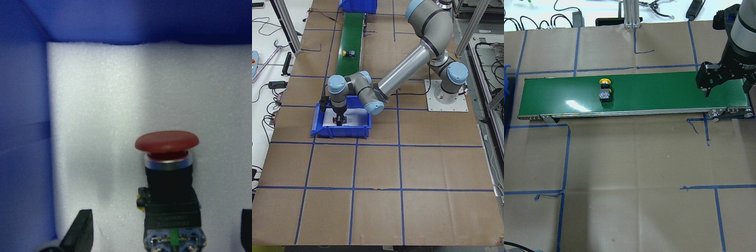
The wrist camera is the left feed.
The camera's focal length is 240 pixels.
offset fingertips→the blue bin seen at (13, 130), gripper frame, all three axes
(Unit: inches) Round it. 3 inches left, then 2 inches up, then 1 inch back.
